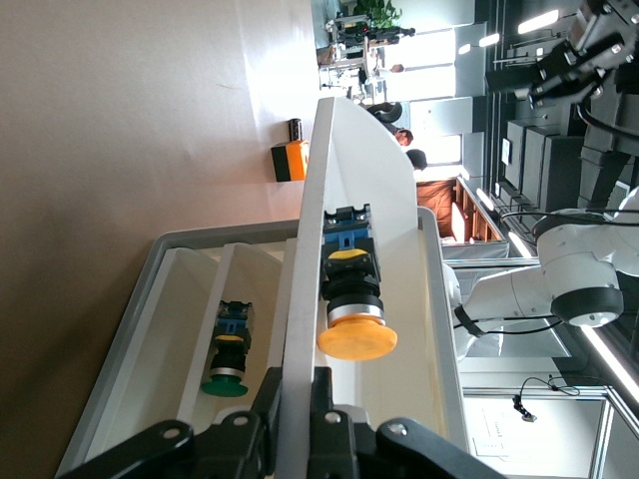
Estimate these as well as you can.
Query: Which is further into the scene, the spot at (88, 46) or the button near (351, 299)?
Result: That's the spot at (88, 46).
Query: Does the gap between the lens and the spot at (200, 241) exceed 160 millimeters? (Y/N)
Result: Y
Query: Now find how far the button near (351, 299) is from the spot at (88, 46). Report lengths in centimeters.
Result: I get 32.1 centimeters.
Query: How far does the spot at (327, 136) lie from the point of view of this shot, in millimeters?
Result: It's 241 millimeters away.
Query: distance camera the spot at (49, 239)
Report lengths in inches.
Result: Roughly 11.1 inches from the viewpoint.
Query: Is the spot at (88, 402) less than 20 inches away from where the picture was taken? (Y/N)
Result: Y
